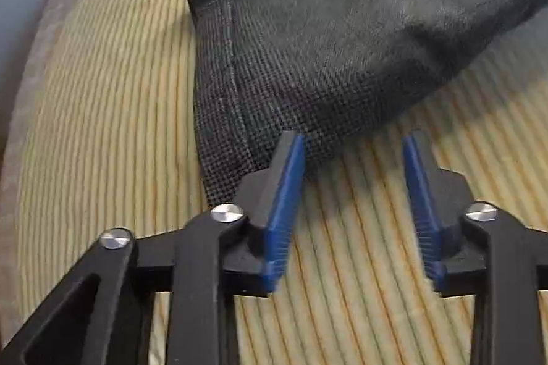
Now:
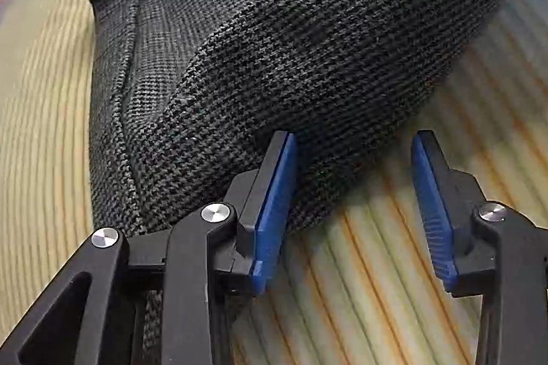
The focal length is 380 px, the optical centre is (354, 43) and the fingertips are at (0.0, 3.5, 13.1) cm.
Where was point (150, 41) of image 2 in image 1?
[242, 37]
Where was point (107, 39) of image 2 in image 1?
[205, 31]
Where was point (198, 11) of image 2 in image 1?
[281, 20]
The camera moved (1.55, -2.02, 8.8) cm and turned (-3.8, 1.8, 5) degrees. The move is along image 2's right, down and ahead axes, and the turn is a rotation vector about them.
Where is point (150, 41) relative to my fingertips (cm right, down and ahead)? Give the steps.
In image 1: (242, 37)
Lens distortion: too large to triangulate
Depth ≈ 16.2 cm
Right of the camera ≈ -9.7 cm
Down from the camera ≈ -0.1 cm
Offset = (right, down, depth) - fingertips = (-9.7, -0.1, 16.2) - (0.0, 3.5, 13.1) = (-9.7, -3.6, 3.1) cm
If I closed now, would that point be between the fingertips? no
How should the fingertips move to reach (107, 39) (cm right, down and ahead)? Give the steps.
In image 1: (205, 31)
Lens distortion: too large to triangulate
Depth ≈ 17.3 cm
Right of the camera ≈ -13.3 cm
Down from the camera ≈ -0.2 cm
Offset = (right, down, depth) - fingertips = (-13.3, -0.2, 17.3) - (0.0, 3.5, 13.1) = (-13.3, -3.7, 4.2) cm
If I closed now, would that point be between the fingertips? no
